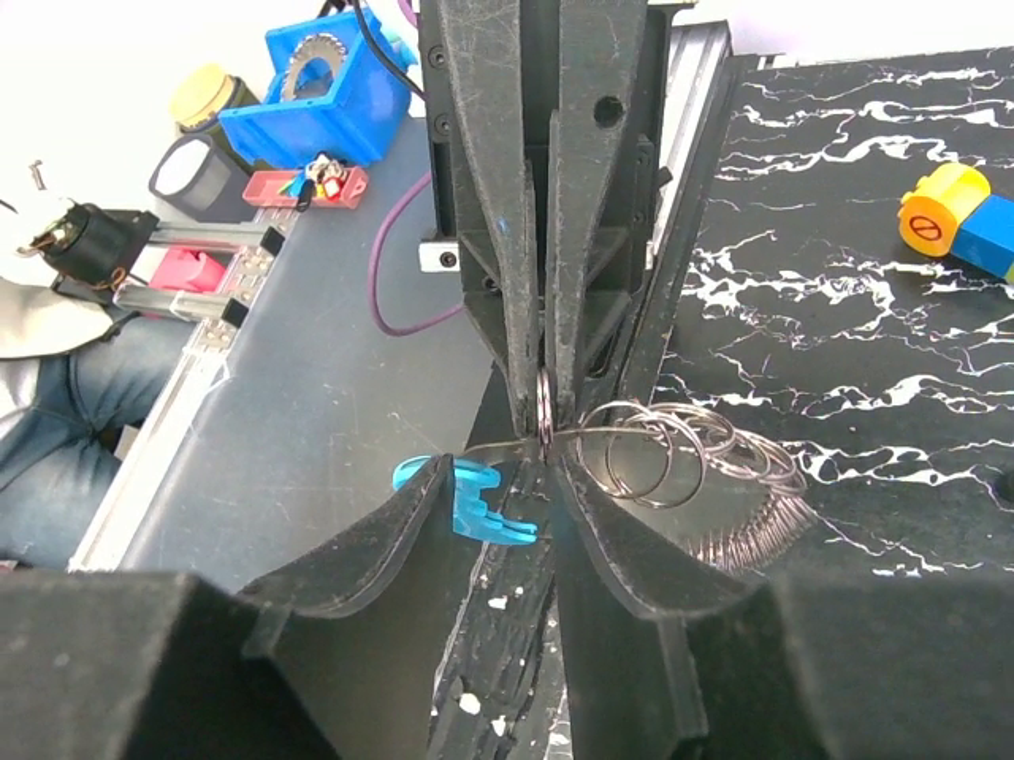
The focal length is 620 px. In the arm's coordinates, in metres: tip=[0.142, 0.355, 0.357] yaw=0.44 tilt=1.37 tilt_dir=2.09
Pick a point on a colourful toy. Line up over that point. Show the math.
Colourful toy: at (953, 214)
Spot straight below the gripper: (700, 629)
Error right in the image ≈ 0.212 m
Error up in the image ≈ 0.245 m
Image right, in the arm's axes = (cos(yaw), sin(yaw)) = (cos(0.44), sin(0.44)) = (0.905, 0.426)
Image up, in the arm's axes = (-sin(yaw), cos(yaw)) = (-0.426, 0.905)
Move = error right × image right + error up × image up = 0.212 × (0.905, 0.426) + 0.245 × (-0.426, 0.905) = (0.087, 0.312) m
Target = tip + move = (0.142, 0.355) + (0.087, 0.312) = (0.229, 0.667) m
Distance to move = √(0.087² + 0.312²) = 0.324 m
Lined up before moving (within 0.02 m)? 0.324 ≥ 0.02, so no
